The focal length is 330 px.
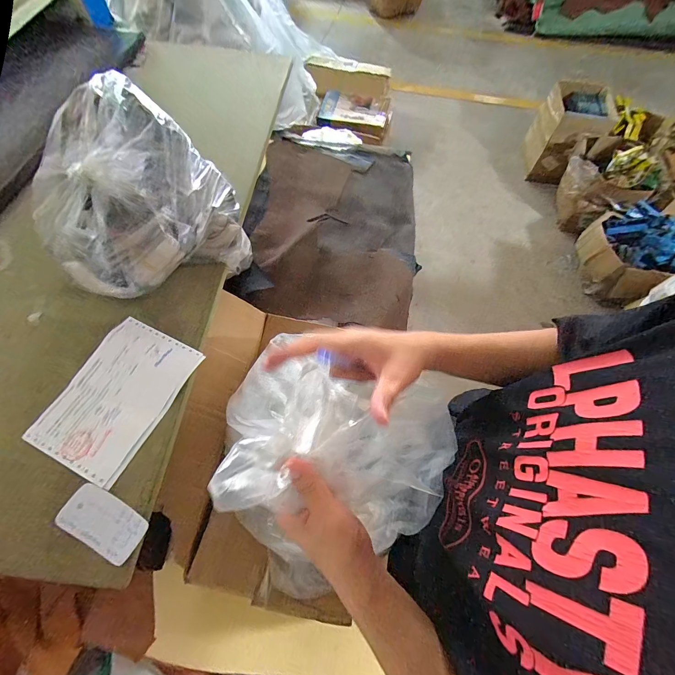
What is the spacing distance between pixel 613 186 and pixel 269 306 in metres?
1.90

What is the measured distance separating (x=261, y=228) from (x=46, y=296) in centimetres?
69.4

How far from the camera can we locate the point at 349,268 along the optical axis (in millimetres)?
985

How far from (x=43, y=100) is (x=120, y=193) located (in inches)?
26.30

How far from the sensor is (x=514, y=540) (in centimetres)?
24.0

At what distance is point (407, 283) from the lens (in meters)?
1.01

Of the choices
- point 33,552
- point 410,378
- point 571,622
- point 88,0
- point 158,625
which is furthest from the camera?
point 88,0

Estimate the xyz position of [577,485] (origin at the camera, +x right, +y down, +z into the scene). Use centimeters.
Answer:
(16.2, 10.0, 22.0)

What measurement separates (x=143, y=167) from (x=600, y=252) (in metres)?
2.10

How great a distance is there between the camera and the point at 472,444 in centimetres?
36.0

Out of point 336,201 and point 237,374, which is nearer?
point 237,374

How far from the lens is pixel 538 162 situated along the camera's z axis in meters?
1.99

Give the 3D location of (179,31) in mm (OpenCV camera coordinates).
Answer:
(-565, -1097, 1167)

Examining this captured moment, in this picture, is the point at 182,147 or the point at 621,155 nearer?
the point at 182,147

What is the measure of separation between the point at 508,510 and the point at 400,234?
3.019 ft

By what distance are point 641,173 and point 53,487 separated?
246.5cm

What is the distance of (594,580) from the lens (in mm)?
182

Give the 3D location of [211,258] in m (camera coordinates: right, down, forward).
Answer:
(-0.221, -0.139, 0.569)

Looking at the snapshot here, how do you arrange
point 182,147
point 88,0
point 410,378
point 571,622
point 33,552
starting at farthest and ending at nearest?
point 88,0 > point 182,147 > point 33,552 > point 410,378 > point 571,622

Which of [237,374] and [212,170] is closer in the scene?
[212,170]

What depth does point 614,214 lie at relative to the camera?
169.9 cm

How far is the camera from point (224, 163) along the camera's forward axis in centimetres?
114.4

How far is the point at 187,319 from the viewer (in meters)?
0.56
